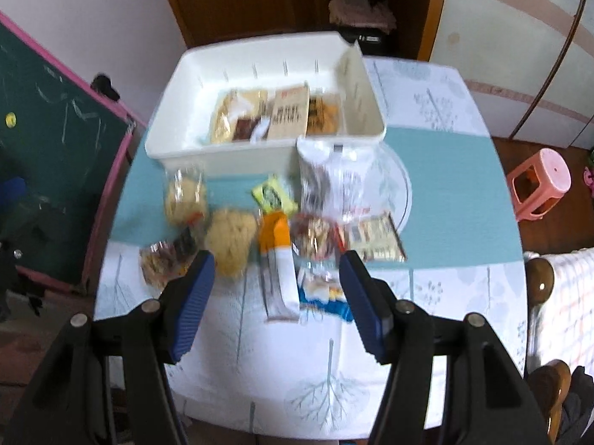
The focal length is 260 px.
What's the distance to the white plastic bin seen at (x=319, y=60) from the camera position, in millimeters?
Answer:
426 mm
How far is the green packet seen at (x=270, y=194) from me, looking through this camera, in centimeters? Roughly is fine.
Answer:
33 cm
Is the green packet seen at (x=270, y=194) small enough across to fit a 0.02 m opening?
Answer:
no
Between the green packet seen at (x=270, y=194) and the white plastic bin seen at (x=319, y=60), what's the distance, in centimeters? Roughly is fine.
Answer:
27 cm
